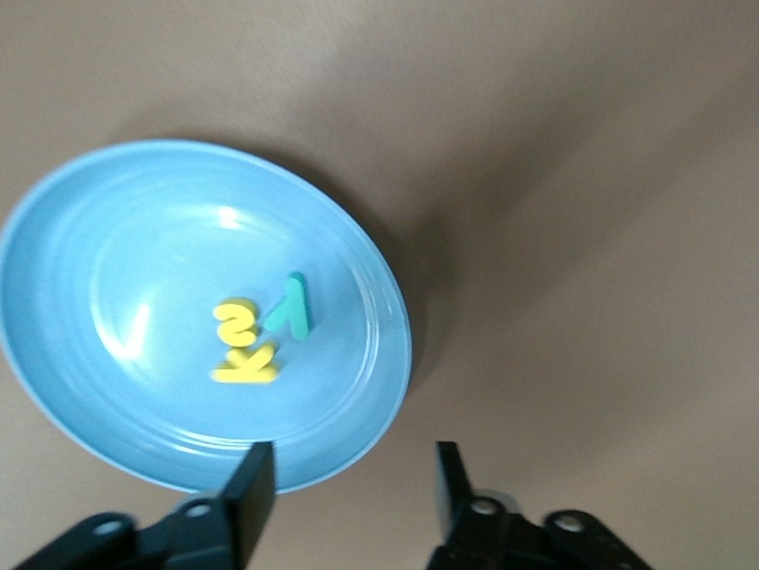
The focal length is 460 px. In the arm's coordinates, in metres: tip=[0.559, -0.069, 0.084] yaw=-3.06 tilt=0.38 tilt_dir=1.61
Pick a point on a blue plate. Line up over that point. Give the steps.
Blue plate: at (120, 214)
Going straight down, the gripper lands at: (364, 342)
Error right in the image ~ -0.110 m
Error up in the image ~ 0.068 m
Image right, in the arm's axes = (cos(yaw), sin(yaw)) = (cos(-3.06), sin(-3.06)) = (-0.997, -0.082)
Image up, in the arm's axes = (-sin(yaw), cos(yaw)) = (0.082, -0.997)
Move = error right * image right + error up * image up = -0.110 * (-0.997, -0.082) + 0.068 * (0.082, -0.997) = (0.115, -0.059) m
Target = tip + move = (0.559, -0.069) + (0.115, -0.059) = (0.674, -0.128) m
Distance to move = sqrt(0.115**2 + (-0.059)**2) = 0.129 m
Lined up before the move (within 0.02 m)? 0.129 >= 0.02, so no
